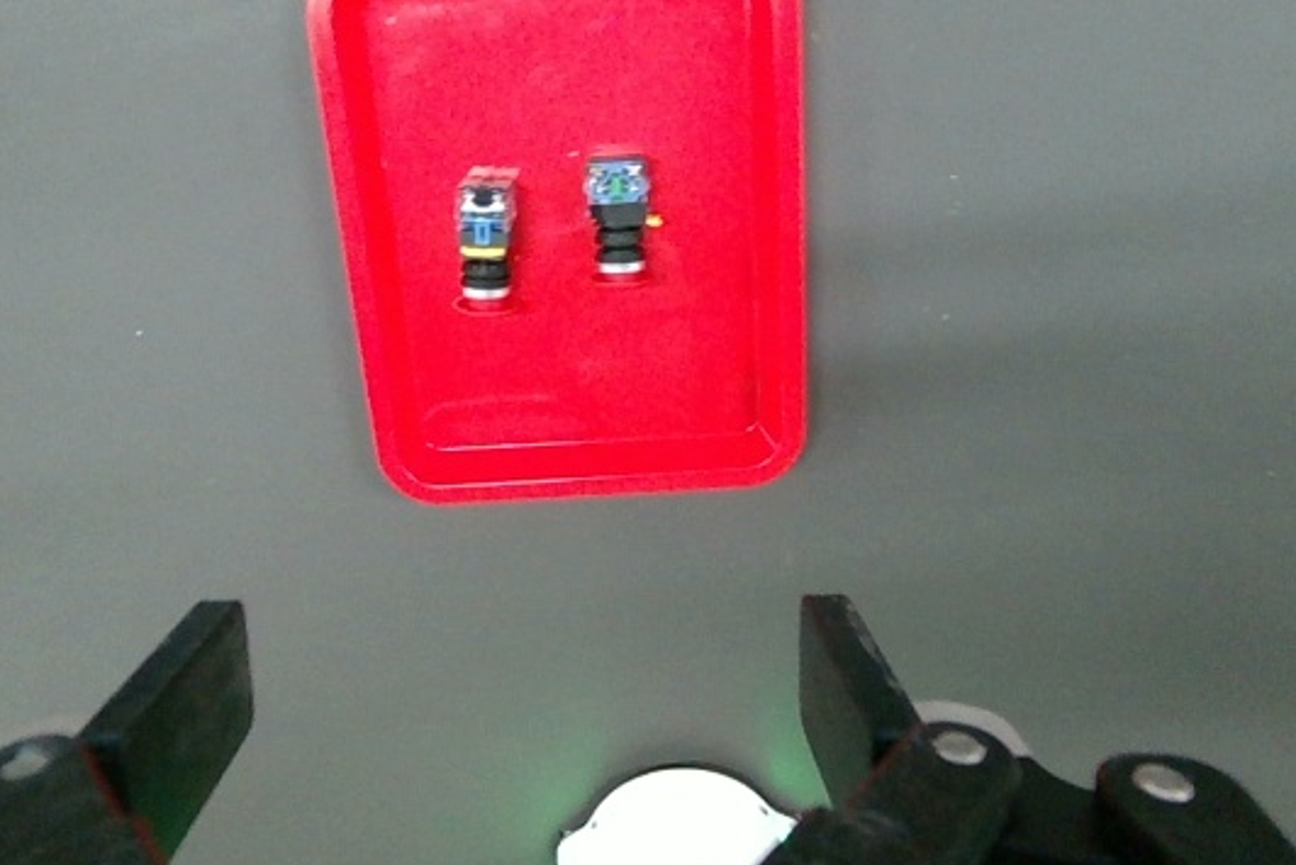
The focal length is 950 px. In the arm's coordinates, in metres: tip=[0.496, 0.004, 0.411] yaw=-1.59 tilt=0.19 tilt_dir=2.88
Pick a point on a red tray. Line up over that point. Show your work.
Red tray: at (532, 47)
Where the gripper would land: (599, 228)
Offset right in the picture ≈ -0.037 m
Offset up in the picture ≈ 0.101 m
Picture right, in the arm's axes = (cos(yaw), sin(yaw)) = (cos(-1.59), sin(-1.59)) = (-0.019, -1.000)
Picture up, in the arm's axes = (-sin(yaw), cos(yaw)) = (1.000, -0.019)
Move = offset right × picture right + offset up × picture up = -0.037 × (-0.019, -1.000) + 0.101 × (1.000, -0.019) = (0.102, 0.035) m
New position = tip + move = (0.496, 0.004) + (0.102, 0.035) = (0.598, 0.039) m
Distance to move = √(0.102² + 0.035²) = 0.108 m
Lined up to begin with (within 0.02 m)? 0.108 ≥ 0.02, so no
